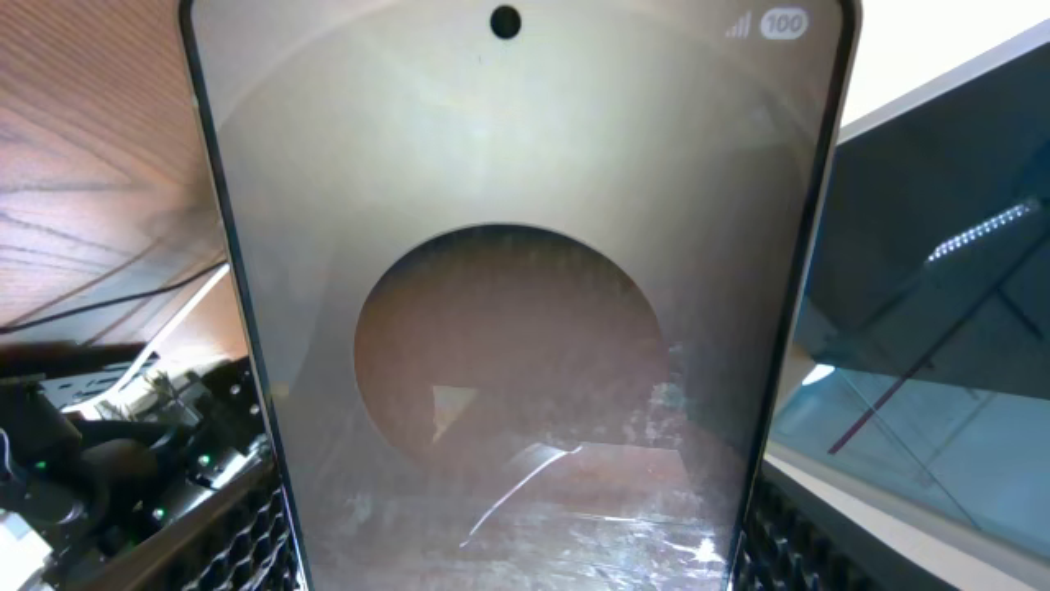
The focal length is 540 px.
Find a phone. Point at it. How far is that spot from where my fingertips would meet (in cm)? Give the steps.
Where the fingertips would meet: pixel (523, 484), depth ≈ 9.5 cm
Phone: pixel (519, 173), depth ≈ 7.5 cm
Ahead = object depth - fingertip depth = 7.5 - 9.5 = -2.0 cm
Right of the fingertips ≈ 0.0 cm
Down from the fingertips ≈ -5.1 cm
Distance = sqrt(ahead^2 + right^2 + down^2) = sqrt((-2.0)^2 + 0.0^2 + (-5.1)^2) = 5.5 cm
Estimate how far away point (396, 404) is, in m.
0.090
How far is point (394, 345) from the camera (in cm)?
8.7
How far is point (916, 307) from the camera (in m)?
0.912
